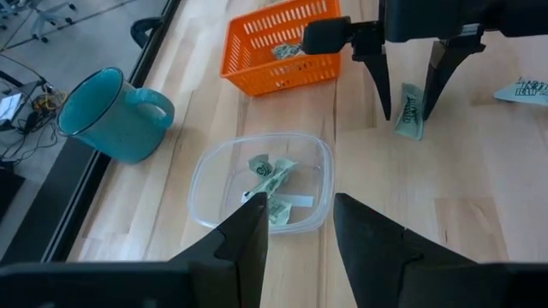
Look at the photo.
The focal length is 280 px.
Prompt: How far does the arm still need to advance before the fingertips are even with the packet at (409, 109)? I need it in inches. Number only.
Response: 7.5

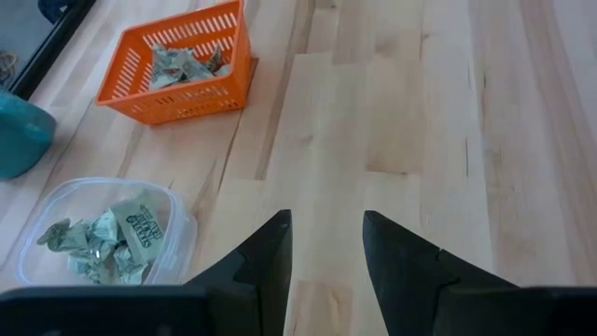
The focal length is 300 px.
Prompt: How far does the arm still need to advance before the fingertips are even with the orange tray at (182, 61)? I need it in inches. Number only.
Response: 10.5

